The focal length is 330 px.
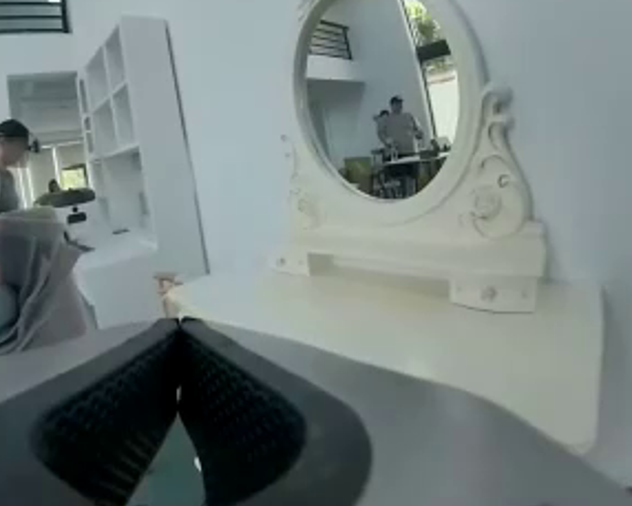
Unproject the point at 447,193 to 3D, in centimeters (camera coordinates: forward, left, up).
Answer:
(79.9, -30.6, 12.4)

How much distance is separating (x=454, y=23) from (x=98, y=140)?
1.89 metres

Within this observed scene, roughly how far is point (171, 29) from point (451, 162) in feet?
4.52

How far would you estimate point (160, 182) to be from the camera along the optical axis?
139.8 cm

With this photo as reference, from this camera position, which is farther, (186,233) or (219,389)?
(186,233)

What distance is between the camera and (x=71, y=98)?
2.89 metres

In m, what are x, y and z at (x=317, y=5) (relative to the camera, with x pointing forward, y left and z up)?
(0.782, -0.051, 0.664)

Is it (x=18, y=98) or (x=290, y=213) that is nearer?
(x=290, y=213)

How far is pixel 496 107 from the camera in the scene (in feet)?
2.22

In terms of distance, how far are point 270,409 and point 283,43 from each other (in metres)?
1.09

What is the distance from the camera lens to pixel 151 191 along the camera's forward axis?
1374mm

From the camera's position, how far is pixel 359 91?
2.857 ft

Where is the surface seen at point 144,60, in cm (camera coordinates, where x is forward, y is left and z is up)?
(122.3, 75.6, 88.2)

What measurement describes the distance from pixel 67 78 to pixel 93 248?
2.35m

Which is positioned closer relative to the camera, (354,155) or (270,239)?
(354,155)

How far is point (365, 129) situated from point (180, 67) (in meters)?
1.00

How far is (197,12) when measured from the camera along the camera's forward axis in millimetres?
1100

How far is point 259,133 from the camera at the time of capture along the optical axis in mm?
1133

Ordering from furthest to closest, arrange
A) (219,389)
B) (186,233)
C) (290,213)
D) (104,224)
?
(104,224) > (186,233) > (290,213) > (219,389)

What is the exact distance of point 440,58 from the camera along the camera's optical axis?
2.316ft

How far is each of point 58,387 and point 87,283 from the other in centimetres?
150.4

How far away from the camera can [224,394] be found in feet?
0.32

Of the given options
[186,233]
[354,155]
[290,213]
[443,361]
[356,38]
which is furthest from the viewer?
[186,233]
